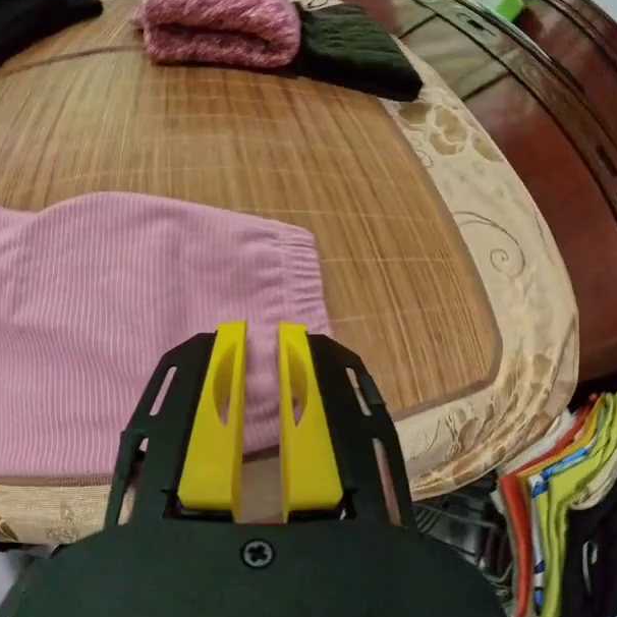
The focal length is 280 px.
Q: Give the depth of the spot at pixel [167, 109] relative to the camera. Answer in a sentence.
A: The depth of the spot at pixel [167, 109] is 29.4 cm.
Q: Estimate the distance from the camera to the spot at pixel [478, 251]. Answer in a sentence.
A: Looking through the camera, the spot at pixel [478, 251] is about 38.9 cm away.
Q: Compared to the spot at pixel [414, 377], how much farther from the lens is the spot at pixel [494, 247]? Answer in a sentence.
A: The spot at pixel [494, 247] sits deeper in the scene than the spot at pixel [414, 377], by 11.4 cm.
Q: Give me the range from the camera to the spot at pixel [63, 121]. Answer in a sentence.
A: Relative to the camera, the spot at pixel [63, 121] sits at a depth of 23.3 cm.
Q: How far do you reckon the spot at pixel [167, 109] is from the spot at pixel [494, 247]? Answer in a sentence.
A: From the spot at pixel [167, 109] to the spot at pixel [494, 247] it is 50.3 cm.
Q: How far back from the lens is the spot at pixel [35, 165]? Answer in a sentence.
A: Looking through the camera, the spot at pixel [35, 165] is about 20.3 cm away.
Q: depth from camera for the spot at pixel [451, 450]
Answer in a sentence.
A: In this image, the depth of the spot at pixel [451, 450] is roughly 27.9 cm.
